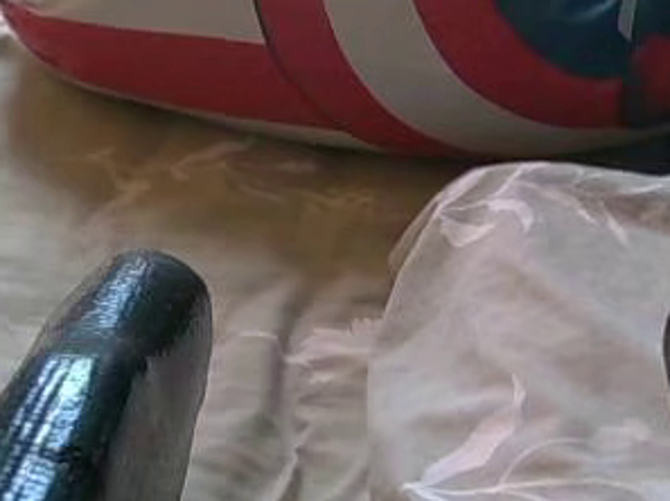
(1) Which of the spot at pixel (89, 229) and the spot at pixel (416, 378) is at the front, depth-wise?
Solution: the spot at pixel (416, 378)
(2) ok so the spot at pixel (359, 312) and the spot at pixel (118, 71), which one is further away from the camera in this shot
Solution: the spot at pixel (118, 71)
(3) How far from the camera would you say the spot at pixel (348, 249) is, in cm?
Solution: approximately 63.1 cm
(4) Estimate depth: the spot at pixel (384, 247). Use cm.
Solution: approximately 63.3 cm
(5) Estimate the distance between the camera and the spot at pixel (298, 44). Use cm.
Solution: approximately 62.5 cm
